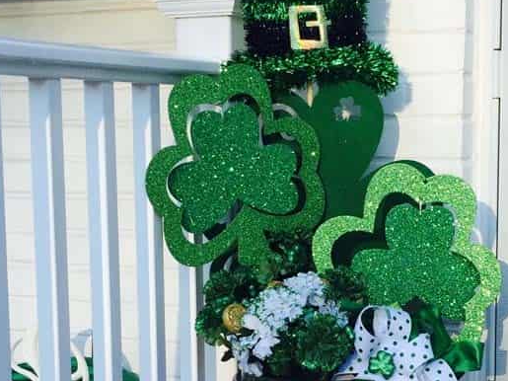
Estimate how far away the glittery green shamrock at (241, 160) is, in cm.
222.3
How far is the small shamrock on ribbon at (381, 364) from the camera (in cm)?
211.7
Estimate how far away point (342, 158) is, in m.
2.326
